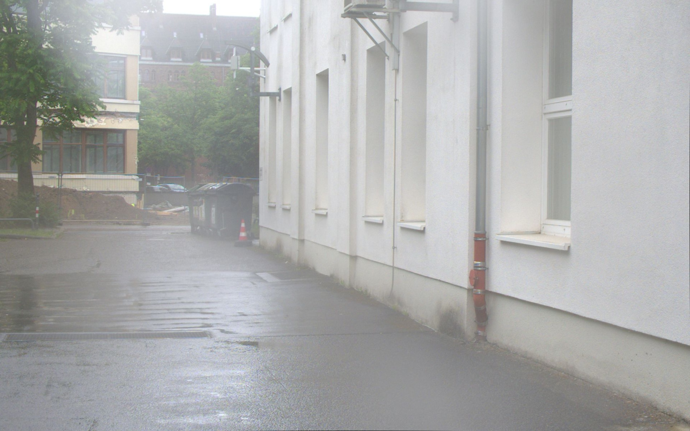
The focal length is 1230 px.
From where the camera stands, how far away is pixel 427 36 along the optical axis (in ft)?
48.1

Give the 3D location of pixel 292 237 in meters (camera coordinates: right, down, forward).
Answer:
(-0.99, 0.52, 24.30)

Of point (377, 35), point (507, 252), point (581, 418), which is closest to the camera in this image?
point (581, 418)

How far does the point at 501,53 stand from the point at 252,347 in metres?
3.68

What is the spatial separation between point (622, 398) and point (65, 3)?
29.3 metres

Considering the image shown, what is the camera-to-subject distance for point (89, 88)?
118 ft

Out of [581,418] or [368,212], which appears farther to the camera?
[368,212]

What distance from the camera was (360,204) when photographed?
678 inches

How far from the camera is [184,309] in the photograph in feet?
50.9

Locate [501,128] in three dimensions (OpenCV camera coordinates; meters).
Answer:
(1.51, -0.78, 11.68)

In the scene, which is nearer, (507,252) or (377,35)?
(507,252)

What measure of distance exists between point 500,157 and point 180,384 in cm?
396

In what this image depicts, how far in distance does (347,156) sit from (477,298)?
21.9ft

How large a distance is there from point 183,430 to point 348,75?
11200 mm

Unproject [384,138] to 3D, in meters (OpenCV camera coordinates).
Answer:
(0.56, -0.97, 16.67)

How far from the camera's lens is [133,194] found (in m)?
69.7

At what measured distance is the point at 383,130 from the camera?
16654mm

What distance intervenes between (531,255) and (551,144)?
123cm

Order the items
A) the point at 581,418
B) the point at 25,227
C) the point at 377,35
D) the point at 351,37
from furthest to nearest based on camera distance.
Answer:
1. the point at 25,227
2. the point at 351,37
3. the point at 377,35
4. the point at 581,418

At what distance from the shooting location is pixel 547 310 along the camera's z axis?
34.5ft

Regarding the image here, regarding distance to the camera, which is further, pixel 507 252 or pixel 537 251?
pixel 507 252

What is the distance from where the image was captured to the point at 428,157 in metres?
14.7

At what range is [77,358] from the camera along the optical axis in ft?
36.5
